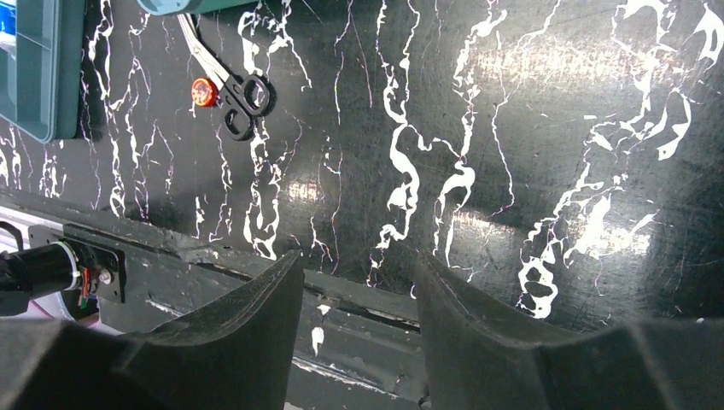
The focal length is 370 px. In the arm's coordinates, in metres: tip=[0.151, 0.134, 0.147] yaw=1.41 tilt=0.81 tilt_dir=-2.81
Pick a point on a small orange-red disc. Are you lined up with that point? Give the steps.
Small orange-red disc: pixel (202, 89)
Going straight down, the gripper lands at: (441, 203)
Offset right in the image ~ -0.220 m
Offset up in the image ~ 0.092 m
Image right, in the arm's axes = (cos(yaw), sin(yaw)) = (cos(1.41), sin(1.41)) = (0.160, 0.987)
Image up, in the arm's axes = (-sin(yaw), cos(yaw)) = (-0.987, 0.160)
Move = offset right * image right + offset up * image up = -0.220 * (0.160, 0.987) + 0.092 * (-0.987, 0.160) = (-0.126, -0.202) m
New position = tip + move = (0.151, 0.134) + (-0.126, -0.202) = (0.025, -0.068) m
Length of the move = sqrt((-0.126)**2 + (-0.202)**2) = 0.238 m
Lined up (within 0.02 m)? 0.238 >= 0.02, so no
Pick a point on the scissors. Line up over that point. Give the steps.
Scissors: pixel (245, 110)
Going straight down, the gripper lands at: (441, 203)
Offset right in the image ~ -0.175 m
Offset up in the image ~ 0.072 m
Image right, in the arm's axes = (cos(yaw), sin(yaw)) = (cos(1.41), sin(1.41)) = (0.160, 0.987)
Image up, in the arm's axes = (-sin(yaw), cos(yaw)) = (-0.987, 0.160)
Move = offset right * image right + offset up * image up = -0.175 * (0.160, 0.987) + 0.072 * (-0.987, 0.160) = (-0.099, -0.161) m
New position = tip + move = (0.151, 0.134) + (-0.099, -0.161) = (0.052, -0.027) m
Length of the move = sqrt((-0.099)**2 + (-0.161)**2) = 0.189 m
Already lined up (within 0.02 m)? 0.189 >= 0.02, so no
